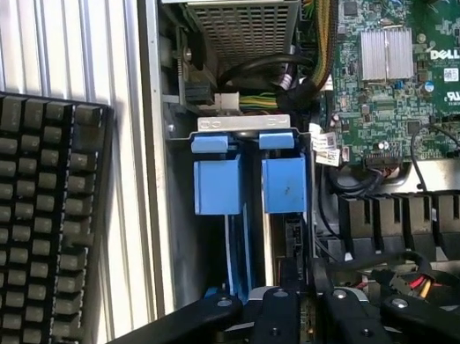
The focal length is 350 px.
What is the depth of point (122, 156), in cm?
32.6
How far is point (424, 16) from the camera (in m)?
0.304
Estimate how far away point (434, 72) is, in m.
0.306
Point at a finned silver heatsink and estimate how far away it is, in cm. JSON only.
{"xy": [385, 48], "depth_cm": 29.6}
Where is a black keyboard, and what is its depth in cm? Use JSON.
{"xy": [52, 142], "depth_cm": 28.9}
